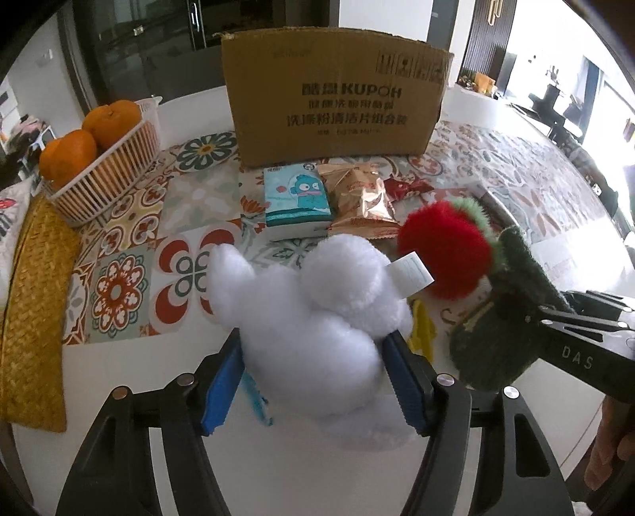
1. the point at (274, 136) or the point at (116, 322) nearer to camera
That would be the point at (116, 322).
2. Give me the range from the camera to the point at (310, 278). Measure in cm.
Its depth is about 9.8 cm.
3. What is the distance between the camera and the point at (450, 233) (cm)?
About 14.8 cm.
4. How far is the point at (345, 149) from where the picture was taken (cm)?
That's 25.3 cm.
5. What's the z-distance of the point at (230, 158) from the camera (cm)?
About 26.9 cm from the camera.
6. Camera distance of the point at (395, 156) (cm)?
Roughly 27.5 cm from the viewpoint.
7. how far apart the point at (116, 322) and the point at (230, 158)
Measure in cm.
22.7 cm or so.
